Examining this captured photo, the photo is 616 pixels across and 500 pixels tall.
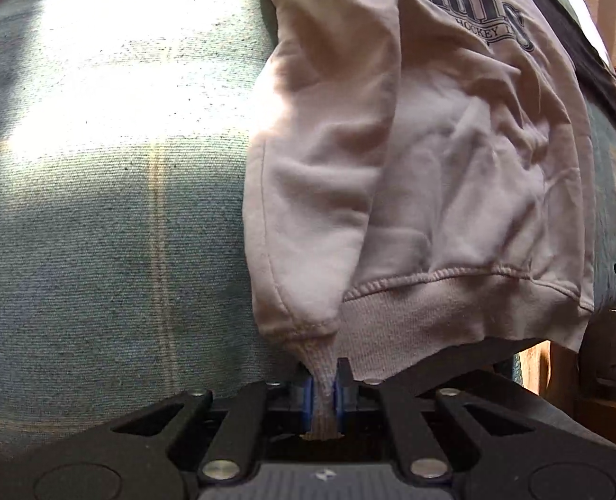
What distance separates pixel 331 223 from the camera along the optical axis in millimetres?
150

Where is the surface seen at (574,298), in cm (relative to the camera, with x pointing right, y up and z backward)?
(21.9, -3.5, -23.0)

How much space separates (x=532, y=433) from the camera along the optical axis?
62mm

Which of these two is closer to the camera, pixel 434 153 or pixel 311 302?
pixel 311 302

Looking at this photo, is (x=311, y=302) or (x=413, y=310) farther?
(x=413, y=310)

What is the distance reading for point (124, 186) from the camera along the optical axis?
0.15 meters

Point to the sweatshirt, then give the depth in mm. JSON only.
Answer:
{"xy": [448, 162], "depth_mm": 199}

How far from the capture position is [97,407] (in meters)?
0.14

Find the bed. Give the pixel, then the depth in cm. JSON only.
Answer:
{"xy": [91, 190], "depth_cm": 14.9}

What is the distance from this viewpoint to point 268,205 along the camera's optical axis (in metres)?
0.14

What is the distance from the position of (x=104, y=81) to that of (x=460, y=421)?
21.3cm

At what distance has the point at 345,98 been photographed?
0.16m

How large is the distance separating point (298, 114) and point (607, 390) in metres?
1.61

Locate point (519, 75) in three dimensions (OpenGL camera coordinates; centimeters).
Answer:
(18.0, 15.9, -24.2)

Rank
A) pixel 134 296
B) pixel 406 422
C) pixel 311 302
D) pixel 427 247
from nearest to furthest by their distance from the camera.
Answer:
pixel 406 422, pixel 311 302, pixel 134 296, pixel 427 247

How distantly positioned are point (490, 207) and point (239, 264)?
0.16 meters

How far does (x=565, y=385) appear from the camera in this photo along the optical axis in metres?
1.10

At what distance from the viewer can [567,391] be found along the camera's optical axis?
1.10 metres

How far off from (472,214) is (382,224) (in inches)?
2.75
